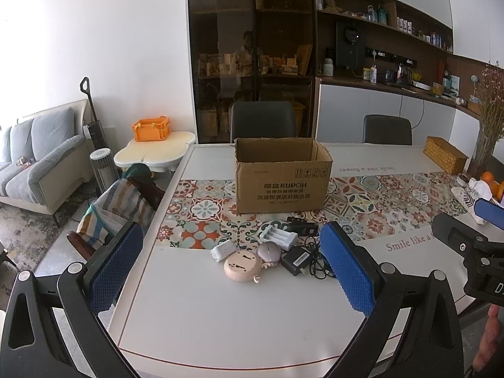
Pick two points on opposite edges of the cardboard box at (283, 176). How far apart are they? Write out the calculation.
Real size ≈ 20.4 cm
Edge pixels: (283, 138), (284, 212)
Size in the image = √((284 - 283)² + (212 - 138)²) = 74 px
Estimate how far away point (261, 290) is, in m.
0.35
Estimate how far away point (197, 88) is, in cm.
140.8
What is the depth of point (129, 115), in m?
1.84
